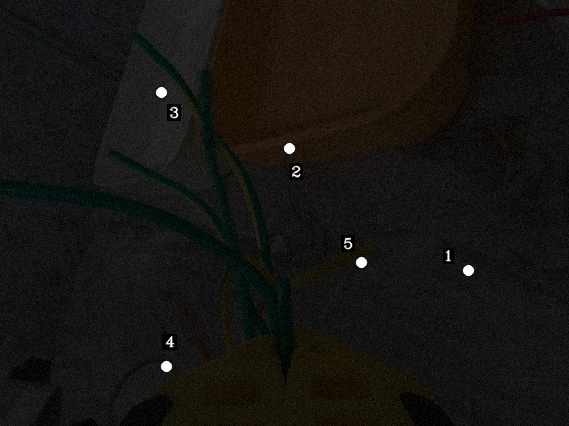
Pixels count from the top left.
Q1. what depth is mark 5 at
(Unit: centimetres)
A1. 27.5 cm

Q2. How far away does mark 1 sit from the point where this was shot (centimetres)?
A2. 22.3 cm

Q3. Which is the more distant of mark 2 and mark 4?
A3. Mark 4

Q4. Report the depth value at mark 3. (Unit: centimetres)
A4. 60.0 cm

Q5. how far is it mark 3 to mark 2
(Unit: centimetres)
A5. 41.3 cm

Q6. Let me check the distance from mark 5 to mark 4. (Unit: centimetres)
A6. 26.3 cm

